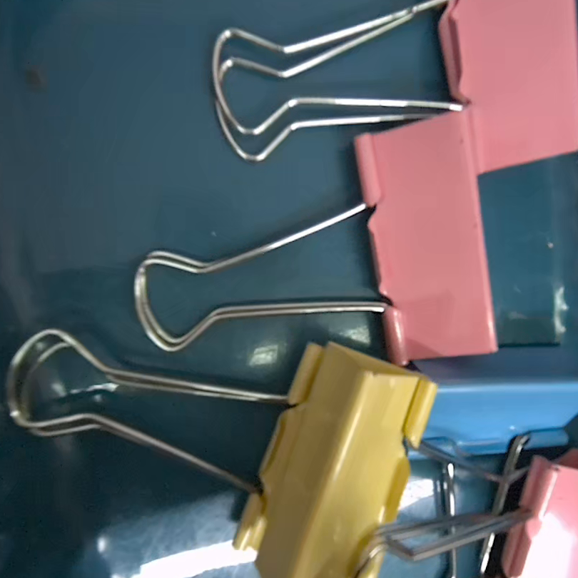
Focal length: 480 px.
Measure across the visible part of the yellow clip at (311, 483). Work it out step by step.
True size ≈ 3.2 cm
Edge pixels: (262, 465), (396, 515)
Size in pixels = √((396 − 262)² + (515 − 465)²) = 143 px
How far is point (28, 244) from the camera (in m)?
0.09
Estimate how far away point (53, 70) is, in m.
0.09
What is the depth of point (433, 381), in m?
0.11
